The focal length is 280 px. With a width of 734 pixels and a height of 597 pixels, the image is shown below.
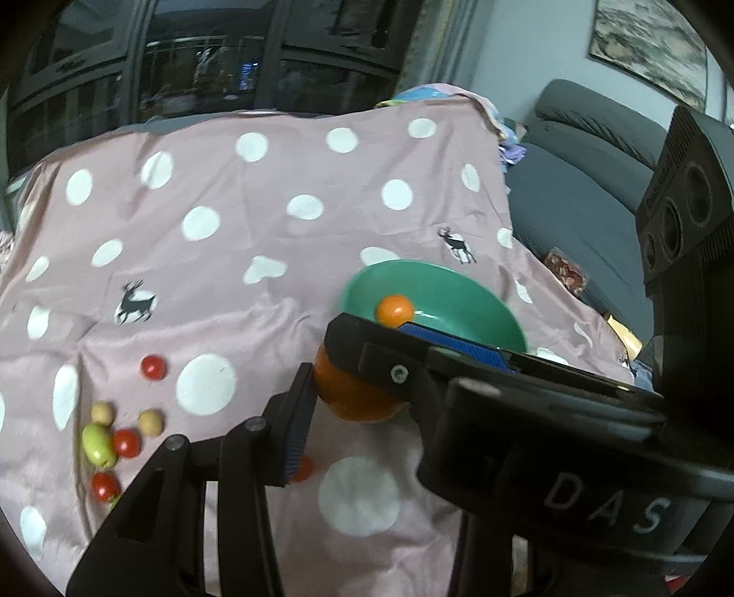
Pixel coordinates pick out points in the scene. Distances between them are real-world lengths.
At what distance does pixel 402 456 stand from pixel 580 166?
951 mm

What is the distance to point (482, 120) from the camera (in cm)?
56.3

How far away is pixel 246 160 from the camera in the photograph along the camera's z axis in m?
0.46

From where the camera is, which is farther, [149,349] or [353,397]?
[149,349]

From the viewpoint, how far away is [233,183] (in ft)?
1.47

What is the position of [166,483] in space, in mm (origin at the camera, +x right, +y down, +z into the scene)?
(-52, 47, 46)

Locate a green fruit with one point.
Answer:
(97,444)

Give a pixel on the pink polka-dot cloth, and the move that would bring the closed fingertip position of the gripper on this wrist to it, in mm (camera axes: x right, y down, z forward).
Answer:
(253, 221), offset (-199, -172, 315)

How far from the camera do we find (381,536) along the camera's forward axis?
162 millimetres

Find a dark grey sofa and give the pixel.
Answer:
[583,184]

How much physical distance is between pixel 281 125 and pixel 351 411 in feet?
1.98

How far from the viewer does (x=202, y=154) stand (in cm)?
41.7

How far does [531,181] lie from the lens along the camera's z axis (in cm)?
66.8

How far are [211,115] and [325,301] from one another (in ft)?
1.75

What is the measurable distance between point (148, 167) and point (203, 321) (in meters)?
0.37

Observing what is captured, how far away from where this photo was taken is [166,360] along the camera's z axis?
242 mm

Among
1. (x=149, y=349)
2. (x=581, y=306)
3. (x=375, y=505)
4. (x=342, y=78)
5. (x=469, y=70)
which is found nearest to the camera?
(x=375, y=505)

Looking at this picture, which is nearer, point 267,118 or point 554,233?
point 267,118

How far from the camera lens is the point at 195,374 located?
0.813 feet

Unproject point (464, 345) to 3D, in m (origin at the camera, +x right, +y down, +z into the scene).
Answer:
(0.039, 0.018, 0.111)
